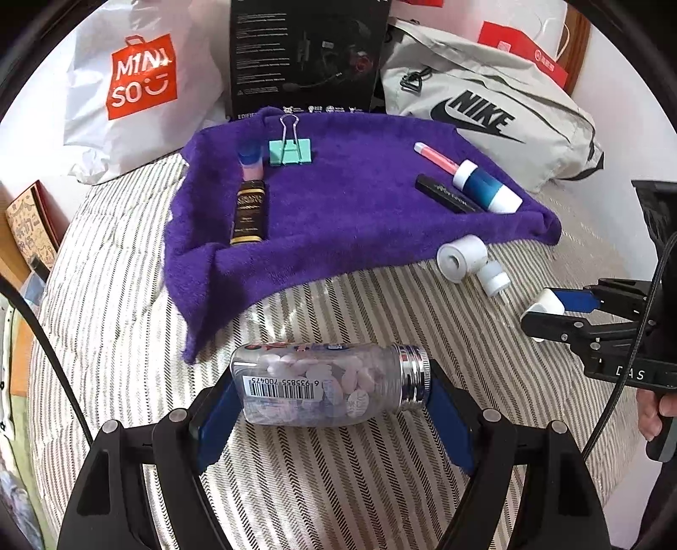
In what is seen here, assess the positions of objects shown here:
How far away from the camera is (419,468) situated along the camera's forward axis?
0.364ft

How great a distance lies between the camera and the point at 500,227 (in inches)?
7.20

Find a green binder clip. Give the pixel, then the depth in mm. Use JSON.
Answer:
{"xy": [291, 150], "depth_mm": 228}

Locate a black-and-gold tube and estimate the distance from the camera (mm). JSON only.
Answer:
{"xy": [249, 212], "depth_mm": 179}

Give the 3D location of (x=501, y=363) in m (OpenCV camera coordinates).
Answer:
(0.116, 0.048, 0.149)

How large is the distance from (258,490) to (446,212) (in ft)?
0.84

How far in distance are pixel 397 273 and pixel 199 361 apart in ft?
0.47

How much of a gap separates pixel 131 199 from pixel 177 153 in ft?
0.31

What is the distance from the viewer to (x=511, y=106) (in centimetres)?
22.8

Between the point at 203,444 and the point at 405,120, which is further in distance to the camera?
the point at 405,120

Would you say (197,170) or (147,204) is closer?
(197,170)

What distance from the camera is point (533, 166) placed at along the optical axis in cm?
26.5

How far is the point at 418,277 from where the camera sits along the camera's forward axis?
0.593 feet

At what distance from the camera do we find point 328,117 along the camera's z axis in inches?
10.00

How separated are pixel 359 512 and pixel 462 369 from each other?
0.344 ft

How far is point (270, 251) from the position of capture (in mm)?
135

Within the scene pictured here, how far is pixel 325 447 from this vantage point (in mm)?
116

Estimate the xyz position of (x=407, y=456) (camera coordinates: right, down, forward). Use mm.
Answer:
(39, 87, 115)

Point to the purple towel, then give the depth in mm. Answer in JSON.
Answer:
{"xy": [347, 212], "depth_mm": 203}

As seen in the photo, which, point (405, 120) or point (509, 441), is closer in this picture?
point (509, 441)

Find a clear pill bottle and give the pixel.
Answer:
[330,383]
